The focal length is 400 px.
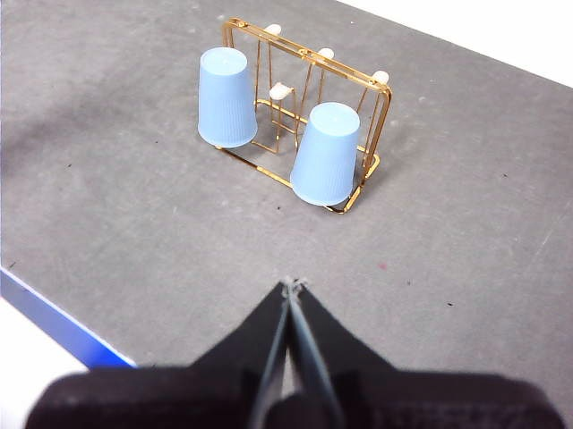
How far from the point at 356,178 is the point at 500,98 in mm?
326

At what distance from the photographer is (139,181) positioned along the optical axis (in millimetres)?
557

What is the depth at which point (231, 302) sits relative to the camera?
18.60 inches

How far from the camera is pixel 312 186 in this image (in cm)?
48.8

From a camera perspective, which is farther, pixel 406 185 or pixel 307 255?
pixel 406 185

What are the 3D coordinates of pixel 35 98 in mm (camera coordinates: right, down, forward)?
(-401, -178, 629)

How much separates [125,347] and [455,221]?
440 mm

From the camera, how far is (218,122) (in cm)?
48.8

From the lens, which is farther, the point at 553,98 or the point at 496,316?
the point at 553,98

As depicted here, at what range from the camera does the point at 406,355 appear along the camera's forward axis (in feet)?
1.48

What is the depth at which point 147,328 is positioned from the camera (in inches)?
17.67

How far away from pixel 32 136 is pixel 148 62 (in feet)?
0.74

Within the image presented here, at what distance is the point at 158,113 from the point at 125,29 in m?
0.23

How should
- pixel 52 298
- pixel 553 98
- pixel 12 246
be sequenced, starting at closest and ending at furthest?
pixel 52 298, pixel 12 246, pixel 553 98

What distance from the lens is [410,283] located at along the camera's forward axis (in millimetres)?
499

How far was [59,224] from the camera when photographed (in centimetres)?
51.1

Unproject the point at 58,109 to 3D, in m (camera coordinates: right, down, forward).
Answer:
(-0.360, -0.159, 0.621)
